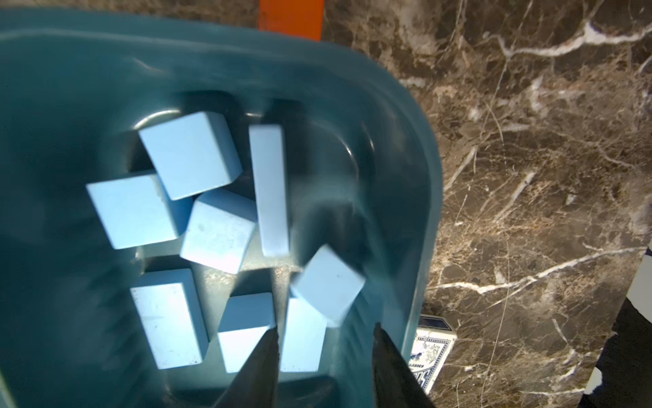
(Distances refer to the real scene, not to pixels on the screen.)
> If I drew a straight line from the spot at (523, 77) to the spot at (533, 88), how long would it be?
Approx. 11 millimetres
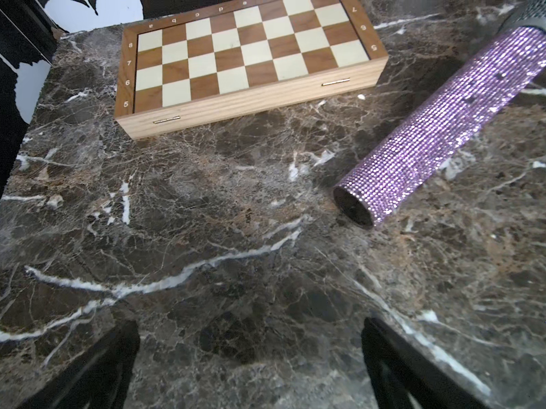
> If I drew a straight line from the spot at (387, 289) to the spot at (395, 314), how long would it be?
Approx. 14 millimetres
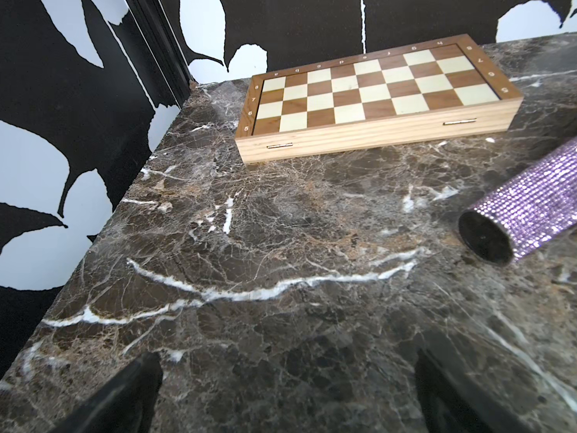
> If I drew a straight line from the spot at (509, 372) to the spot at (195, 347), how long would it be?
Approx. 171 millimetres
